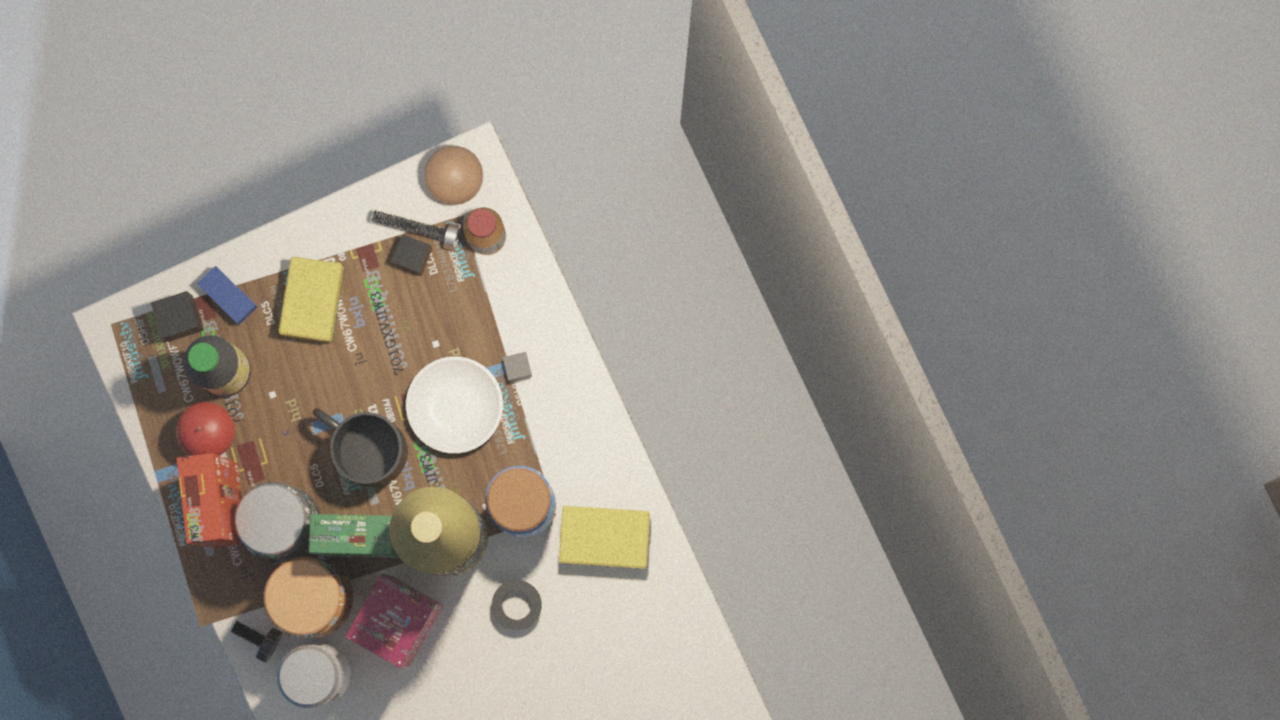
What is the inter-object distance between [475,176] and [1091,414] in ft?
3.521

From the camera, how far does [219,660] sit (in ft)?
11.520

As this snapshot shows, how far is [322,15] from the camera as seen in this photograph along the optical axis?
11.806ft

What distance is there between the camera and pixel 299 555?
2867 millimetres

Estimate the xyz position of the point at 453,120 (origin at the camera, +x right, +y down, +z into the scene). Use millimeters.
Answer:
(-256, -329, 3585)

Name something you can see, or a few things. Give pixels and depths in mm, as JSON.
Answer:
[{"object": "box", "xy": [209, 499], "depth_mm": 2721}, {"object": "block", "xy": [177, 316], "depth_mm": 2878}]

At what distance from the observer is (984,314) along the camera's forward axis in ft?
11.682

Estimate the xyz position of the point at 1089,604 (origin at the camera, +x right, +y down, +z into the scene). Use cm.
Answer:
(60.7, 33.0, 352.2)

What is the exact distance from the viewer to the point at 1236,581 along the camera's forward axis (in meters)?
3.526

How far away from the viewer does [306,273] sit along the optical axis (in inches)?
113.83

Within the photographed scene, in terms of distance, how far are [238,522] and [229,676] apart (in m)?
0.790

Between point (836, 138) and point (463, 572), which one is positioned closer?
point (463, 572)

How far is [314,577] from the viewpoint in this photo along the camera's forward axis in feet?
9.099

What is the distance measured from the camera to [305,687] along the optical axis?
2.760 m

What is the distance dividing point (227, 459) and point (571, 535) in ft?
1.257

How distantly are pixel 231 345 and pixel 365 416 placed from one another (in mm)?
166

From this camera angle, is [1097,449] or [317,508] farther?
[1097,449]
